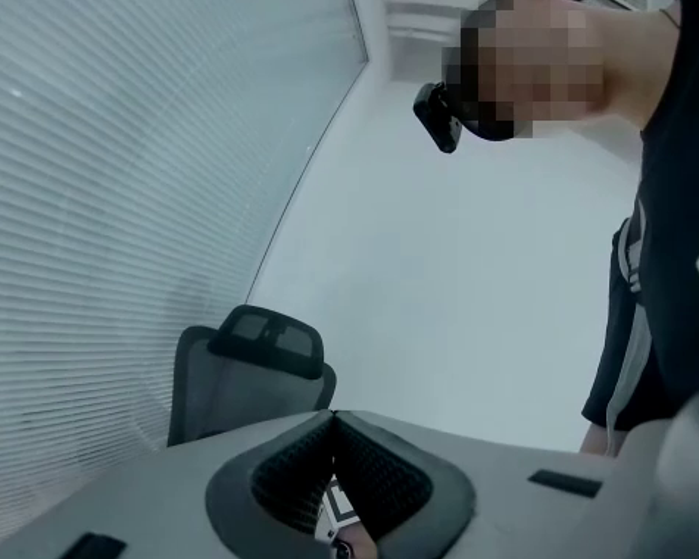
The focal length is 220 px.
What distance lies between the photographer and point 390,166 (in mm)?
974

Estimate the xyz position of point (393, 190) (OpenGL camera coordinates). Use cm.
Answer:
(19.4, 39.0, -94.3)

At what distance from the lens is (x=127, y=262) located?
0.370m

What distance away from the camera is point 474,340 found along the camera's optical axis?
2.557 feet

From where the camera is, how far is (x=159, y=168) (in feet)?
1.242

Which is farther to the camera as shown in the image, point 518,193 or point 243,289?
point 518,193

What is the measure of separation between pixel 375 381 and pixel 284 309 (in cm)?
46.4

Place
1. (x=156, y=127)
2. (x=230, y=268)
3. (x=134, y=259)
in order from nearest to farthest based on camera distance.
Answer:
(x=156, y=127)
(x=134, y=259)
(x=230, y=268)

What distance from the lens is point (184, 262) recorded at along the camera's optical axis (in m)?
0.524

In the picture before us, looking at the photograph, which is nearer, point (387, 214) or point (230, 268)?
point (230, 268)

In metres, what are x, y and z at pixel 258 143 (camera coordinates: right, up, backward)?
(-0.279, 0.437, -0.618)

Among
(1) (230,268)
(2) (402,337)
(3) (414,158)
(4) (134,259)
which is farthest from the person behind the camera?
(3) (414,158)

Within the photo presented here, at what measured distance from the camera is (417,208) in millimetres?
911

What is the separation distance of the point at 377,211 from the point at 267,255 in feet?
1.607

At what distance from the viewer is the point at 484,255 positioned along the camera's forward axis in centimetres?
84.3

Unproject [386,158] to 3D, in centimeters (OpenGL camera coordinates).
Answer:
(17.7, 57.3, -98.9)

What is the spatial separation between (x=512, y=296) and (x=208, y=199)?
3.679 feet

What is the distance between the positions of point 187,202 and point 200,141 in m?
0.158

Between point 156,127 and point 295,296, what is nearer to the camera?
point 156,127

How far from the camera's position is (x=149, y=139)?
1.078 ft

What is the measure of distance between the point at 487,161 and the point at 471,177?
15.5cm

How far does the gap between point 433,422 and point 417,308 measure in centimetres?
44.3

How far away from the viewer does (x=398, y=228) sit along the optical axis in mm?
900
